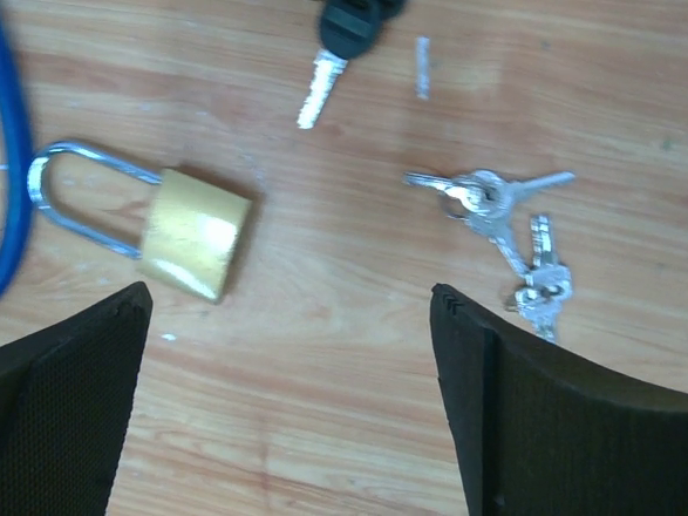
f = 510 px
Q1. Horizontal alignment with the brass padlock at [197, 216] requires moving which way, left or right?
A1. left

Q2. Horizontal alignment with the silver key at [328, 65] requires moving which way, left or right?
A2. right

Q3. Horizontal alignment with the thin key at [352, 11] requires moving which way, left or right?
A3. right

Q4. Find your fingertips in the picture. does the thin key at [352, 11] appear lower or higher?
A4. higher

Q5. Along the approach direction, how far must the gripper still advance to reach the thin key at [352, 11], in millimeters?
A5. approximately 126 millimeters

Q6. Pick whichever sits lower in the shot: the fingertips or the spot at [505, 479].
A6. the spot at [505, 479]

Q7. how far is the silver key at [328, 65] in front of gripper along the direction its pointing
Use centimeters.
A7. approximately 12.0 centimeters

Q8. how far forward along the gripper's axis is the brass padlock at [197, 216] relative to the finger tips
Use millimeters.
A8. approximately 77 millimeters

